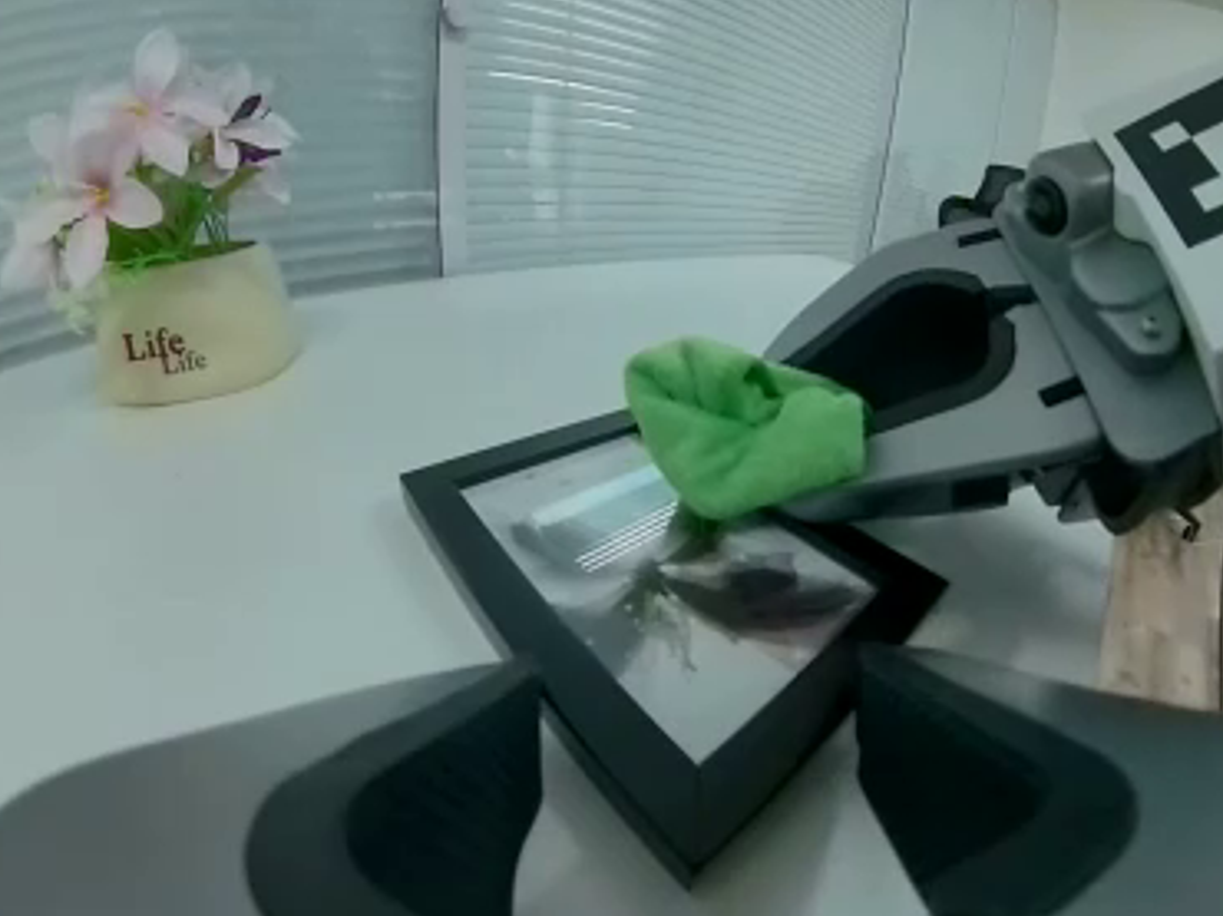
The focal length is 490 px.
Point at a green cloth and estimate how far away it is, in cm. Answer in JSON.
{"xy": [745, 434], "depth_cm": 13.9}
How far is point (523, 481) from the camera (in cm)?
17.4
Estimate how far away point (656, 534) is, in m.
0.16
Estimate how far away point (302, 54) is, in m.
0.34
